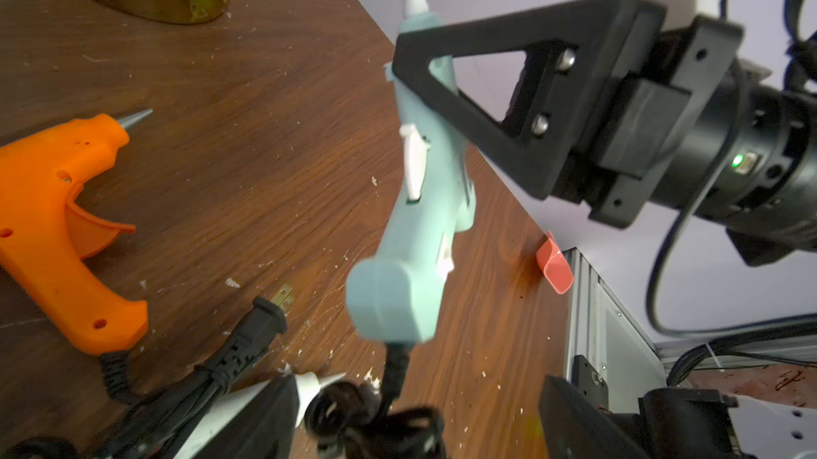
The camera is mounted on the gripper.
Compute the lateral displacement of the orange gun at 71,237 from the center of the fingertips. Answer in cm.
17.3 centimetres left.
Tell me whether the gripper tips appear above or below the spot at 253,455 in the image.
Above.
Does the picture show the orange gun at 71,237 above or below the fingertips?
Above.
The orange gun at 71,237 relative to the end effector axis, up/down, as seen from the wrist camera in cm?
0.6 centimetres up.
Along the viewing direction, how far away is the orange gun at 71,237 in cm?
15.5 centimetres.
